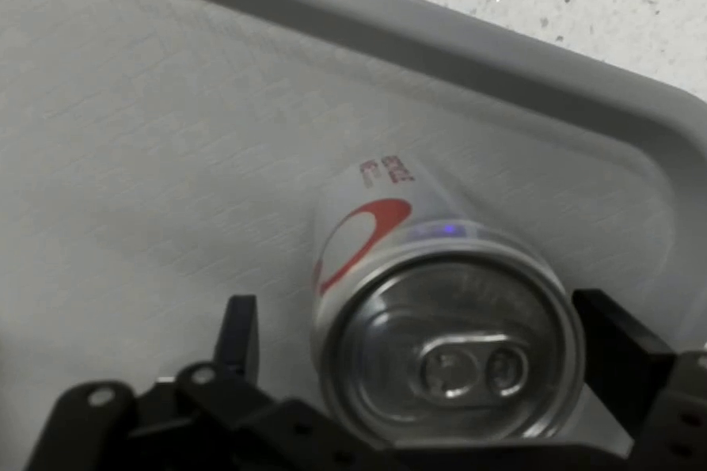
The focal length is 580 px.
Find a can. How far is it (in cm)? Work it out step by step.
Location: (448, 342)
Endpoints: (313, 303), (566, 294)
Span in pixels = √((566 − 313)² + (303 − 294)²) = 253 px
Actual span ≈ 5.1 cm
Distance from the camera = focal length × actual span ÷ span in pixels = 580 × 5.1 ÷ 253 = 11.7 cm
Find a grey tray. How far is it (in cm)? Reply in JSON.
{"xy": [93, 128], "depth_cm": 20.6}
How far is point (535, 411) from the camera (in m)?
0.124
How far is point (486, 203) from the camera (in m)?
0.214
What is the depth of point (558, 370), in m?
0.120
